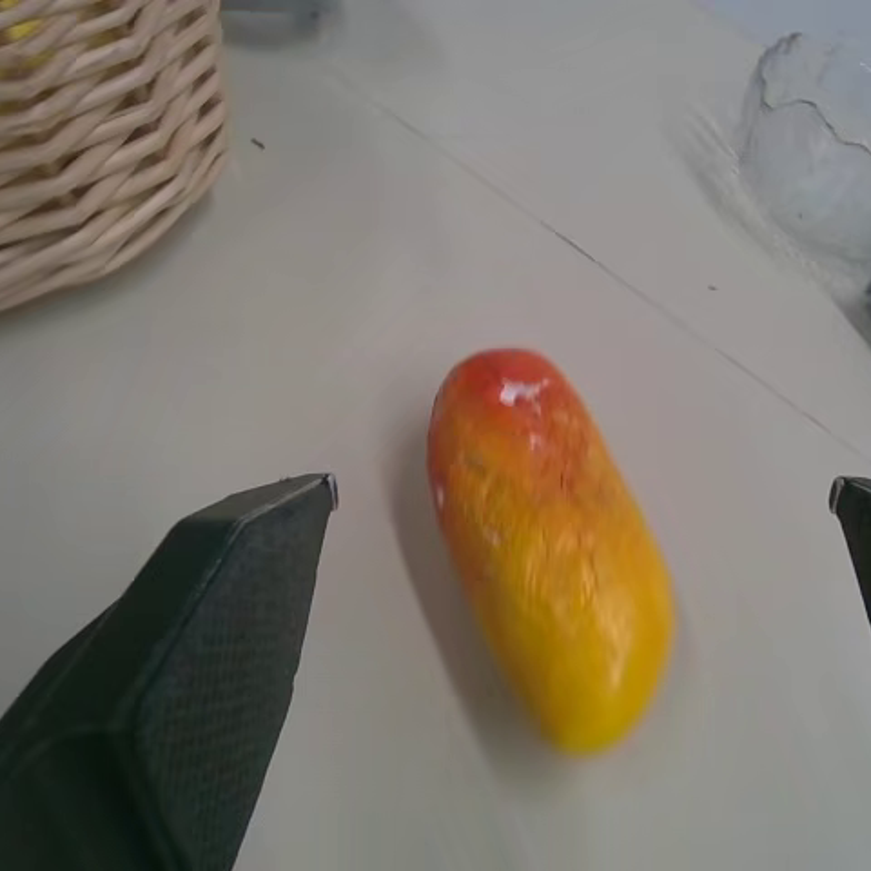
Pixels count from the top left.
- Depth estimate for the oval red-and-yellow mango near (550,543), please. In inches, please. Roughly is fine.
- Approximately 7 in
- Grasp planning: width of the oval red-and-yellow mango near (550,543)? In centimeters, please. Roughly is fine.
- Approximately 5 cm
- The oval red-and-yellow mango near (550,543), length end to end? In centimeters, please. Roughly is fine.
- Approximately 11 cm
